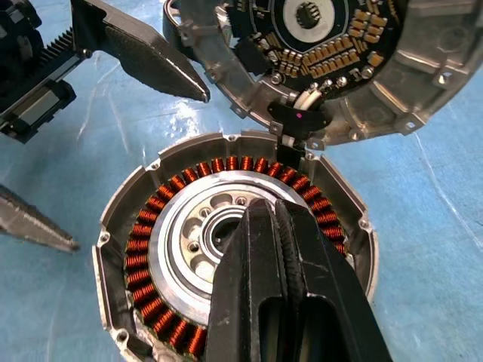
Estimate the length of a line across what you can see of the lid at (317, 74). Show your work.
Actual size ≈ 8.3 cm
Edges: (207, 74), (472, 74)
Apparent size = 472 − 207 = 265 px
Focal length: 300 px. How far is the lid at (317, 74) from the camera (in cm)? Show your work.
Distance = focal length × actual size ÷ apparent size = 300 × 8.3 ÷ 265 = 9.4 cm
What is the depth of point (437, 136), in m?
0.164
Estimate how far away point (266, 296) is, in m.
0.057
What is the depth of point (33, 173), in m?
0.166
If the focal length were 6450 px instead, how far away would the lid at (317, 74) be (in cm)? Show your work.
Distance = focal length × actual size ÷ apparent size = 6450 × 8.3 ÷ 265 = 202.0 cm
